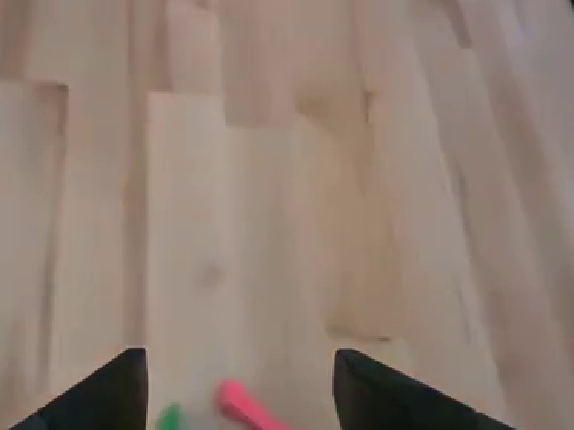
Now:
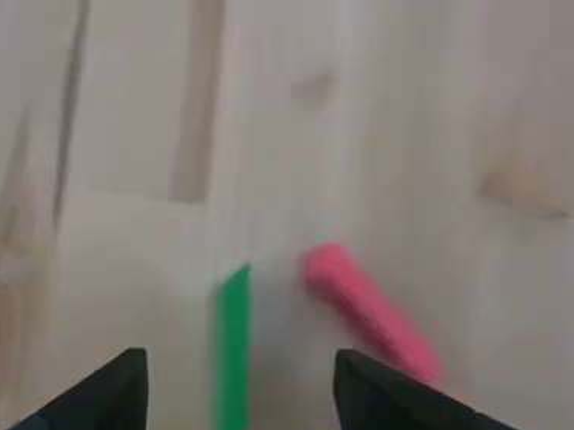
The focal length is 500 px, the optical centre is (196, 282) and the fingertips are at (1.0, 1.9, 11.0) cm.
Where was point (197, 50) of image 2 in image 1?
[129, 261]
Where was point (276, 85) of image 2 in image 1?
[184, 279]
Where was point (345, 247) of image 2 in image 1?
[242, 380]
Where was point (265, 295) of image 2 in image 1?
[191, 423]
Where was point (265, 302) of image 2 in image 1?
[192, 428]
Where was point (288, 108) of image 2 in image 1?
[193, 294]
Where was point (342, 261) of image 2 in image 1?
[241, 390]
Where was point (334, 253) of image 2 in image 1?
[235, 385]
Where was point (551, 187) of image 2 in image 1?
[374, 321]
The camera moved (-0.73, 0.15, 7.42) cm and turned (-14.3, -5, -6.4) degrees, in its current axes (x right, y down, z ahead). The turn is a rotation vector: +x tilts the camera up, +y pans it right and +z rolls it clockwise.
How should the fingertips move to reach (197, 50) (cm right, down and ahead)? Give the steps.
In image 1: (129, 261)
Lens distortion: small
Without the rotation = (129, 261) rotated by (14.3, 5, 6.4) degrees = (181, 128)
Parallax in y = 128 - 50 = 78 px
Pixels from centre = 128 - 282 = -154 px
Depth = (focal length · move down - pixels from centre · move ahead) / parallax = (500 · 0.15 - (-154) · 7.42) / 78 = (75 - (-1142.68)) / 78 = 1217.68 / 78 = 15.6 cm
Right of the camera = (x - centre x) · depth / focal length = (197 - 196) · 15.6 / 500 = 0.0 cm
Down from the camera = (y - centre y) · depth / focal length = (50 - 282) · 15.6 / 500 = -7.2 cm
From the fingertips = (right, down, depth) - fingertips = (0.0, -7.2, 15.6) - (1.0, 1.9, 11.0) = (-1.0, -9.1, 4.6) cm
If I closed now, would that point be between the fingertips? no
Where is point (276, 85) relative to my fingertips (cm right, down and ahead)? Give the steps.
In image 1: (184, 279)
Lens distortion: small
Without the rotation = (184, 279) rotated by (14.3, 5, 6.4) degrees = (236, 153)
Parallax in y = 153 - 85 = 68 px
Pixels from centre = 153 - 282 = -129 px
Depth = (focal length · move down - pixels from centre · move ahead) / parallax = (500 · 0.15 - (-129) · 7.42) / 68 = (75 - (-957.18)) / 68 = 1032.18 / 68 = 15.2 cm
Right of the camera = (x - centre x) · depth / focal length = (276 - 196) · 15.2 / 500 = 2.4 cm
Down from the camera = (y - centre y) · depth / focal length = (85 - 282) · 15.2 / 500 = -6.0 cm
From the fingertips = (right, down, depth) - fingertips = (2.4, -6.0, 15.2) - (1.0, 1.9, 11.0) = (1.4, -7.9, 4.2) cm
If I closed now, would that point be between the fingertips? no
